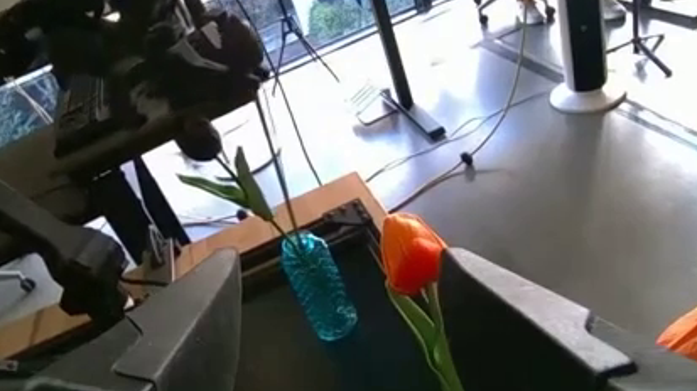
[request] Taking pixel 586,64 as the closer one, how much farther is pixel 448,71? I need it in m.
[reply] 0.8 m
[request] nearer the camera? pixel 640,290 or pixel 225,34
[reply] pixel 225,34
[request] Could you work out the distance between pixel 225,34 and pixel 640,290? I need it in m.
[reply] 1.5 m
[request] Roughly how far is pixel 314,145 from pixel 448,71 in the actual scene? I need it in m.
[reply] 0.9 m
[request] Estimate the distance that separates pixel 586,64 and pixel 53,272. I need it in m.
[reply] 2.4 m
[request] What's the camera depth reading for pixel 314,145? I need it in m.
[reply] 3.0 m
